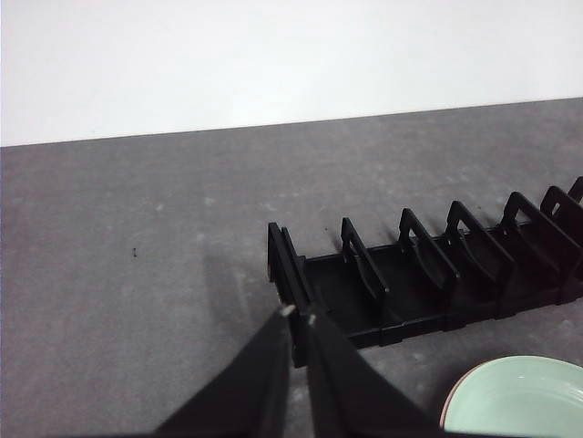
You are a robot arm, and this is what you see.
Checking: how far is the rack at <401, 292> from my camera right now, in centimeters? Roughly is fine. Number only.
44
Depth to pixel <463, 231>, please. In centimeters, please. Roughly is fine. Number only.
50
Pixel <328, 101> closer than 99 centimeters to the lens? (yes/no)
Yes
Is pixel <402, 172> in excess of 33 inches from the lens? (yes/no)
No
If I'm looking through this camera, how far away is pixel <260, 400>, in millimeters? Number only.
78
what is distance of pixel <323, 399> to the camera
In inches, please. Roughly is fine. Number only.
4
